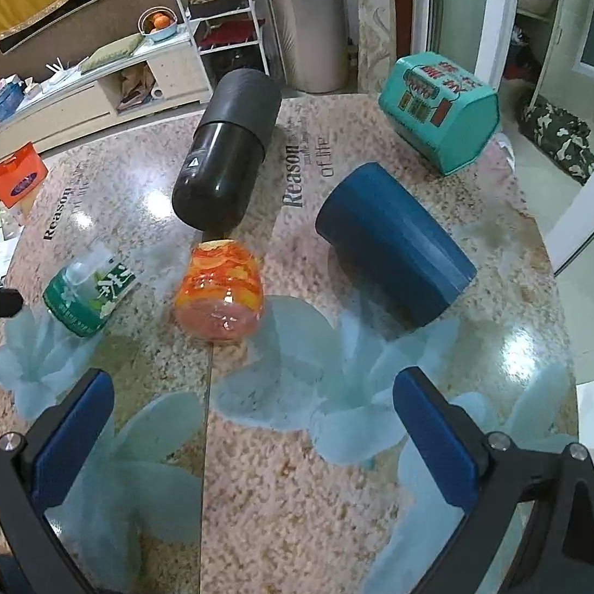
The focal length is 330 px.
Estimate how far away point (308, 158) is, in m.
0.337
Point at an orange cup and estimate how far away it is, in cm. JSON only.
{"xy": [221, 291], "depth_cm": 21.7}
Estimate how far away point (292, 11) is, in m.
1.111
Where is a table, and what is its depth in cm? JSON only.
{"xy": [297, 475], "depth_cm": 20.8}
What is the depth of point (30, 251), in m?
0.376
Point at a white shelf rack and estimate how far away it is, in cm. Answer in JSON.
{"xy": [227, 16], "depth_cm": 123.5}
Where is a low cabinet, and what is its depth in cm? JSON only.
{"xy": [90, 101], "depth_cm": 155.3}
